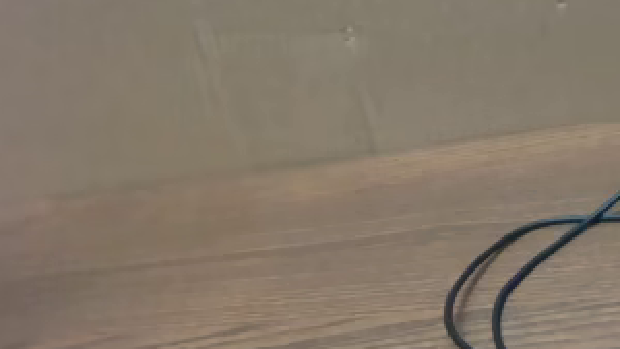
Measured from the camera, the farther of the spot at pixel [556, 172] and the spot at pixel [408, 335] is the spot at pixel [556, 172].
Measured from the camera, the spot at pixel [478, 110] is 0.613 m away.
The spot at pixel [308, 219] lies at roughly 0.576 m from the camera.
Between the spot at pixel [228, 341] and the spot at pixel [587, 36], the lens is nearest to the spot at pixel [228, 341].
From the viewpoint of this photo, the spot at pixel [360, 257] is 0.495 m away.
The Euclidean distance from the spot at pixel [228, 341] to the spot at pixel [587, 36] measures 0.386 m.
